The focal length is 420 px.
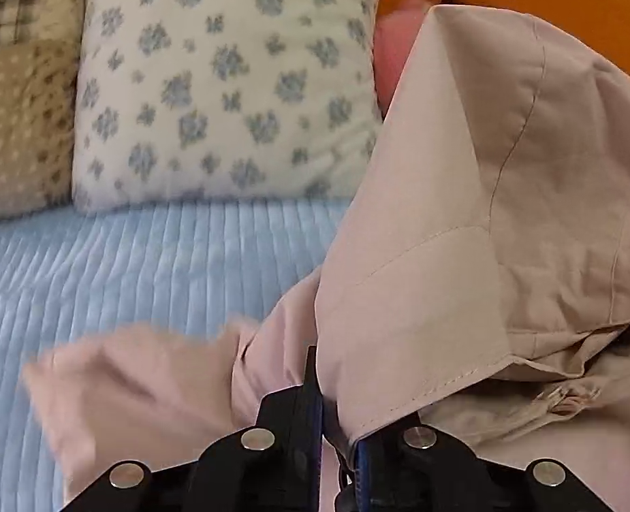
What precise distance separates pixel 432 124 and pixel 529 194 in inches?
3.04

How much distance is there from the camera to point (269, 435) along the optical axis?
79 mm

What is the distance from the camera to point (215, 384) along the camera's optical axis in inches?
7.87

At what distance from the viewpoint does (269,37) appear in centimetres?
39.9

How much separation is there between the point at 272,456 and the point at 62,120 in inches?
19.81

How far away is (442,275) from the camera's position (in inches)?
3.67

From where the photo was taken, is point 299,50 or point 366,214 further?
point 299,50

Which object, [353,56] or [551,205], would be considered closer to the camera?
[551,205]

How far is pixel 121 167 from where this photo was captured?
16.72 inches

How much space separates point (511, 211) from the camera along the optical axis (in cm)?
17.1

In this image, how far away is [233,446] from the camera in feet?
0.248

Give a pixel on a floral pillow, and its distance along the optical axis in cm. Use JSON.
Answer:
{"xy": [229, 57], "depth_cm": 39.6}

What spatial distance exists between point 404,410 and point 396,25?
523 millimetres

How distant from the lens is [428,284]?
93 mm

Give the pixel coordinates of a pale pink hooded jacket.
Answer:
(628, 478)

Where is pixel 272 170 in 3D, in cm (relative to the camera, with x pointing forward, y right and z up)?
(45.4, -4.6, 9.3)

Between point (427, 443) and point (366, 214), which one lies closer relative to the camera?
point (427, 443)

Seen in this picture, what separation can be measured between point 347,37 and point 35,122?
0.378 metres

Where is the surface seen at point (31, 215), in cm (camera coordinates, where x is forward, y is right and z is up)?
(46.4, -37.5, 5.3)
